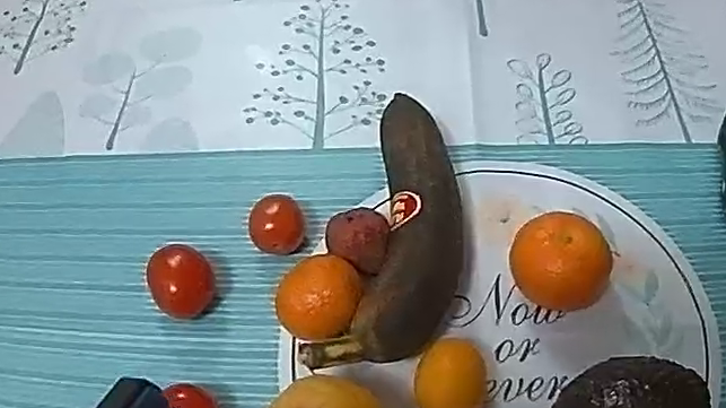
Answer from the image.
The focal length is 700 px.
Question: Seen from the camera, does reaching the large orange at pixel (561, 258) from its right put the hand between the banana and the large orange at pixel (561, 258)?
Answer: no

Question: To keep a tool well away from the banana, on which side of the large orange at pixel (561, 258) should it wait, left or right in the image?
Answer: right

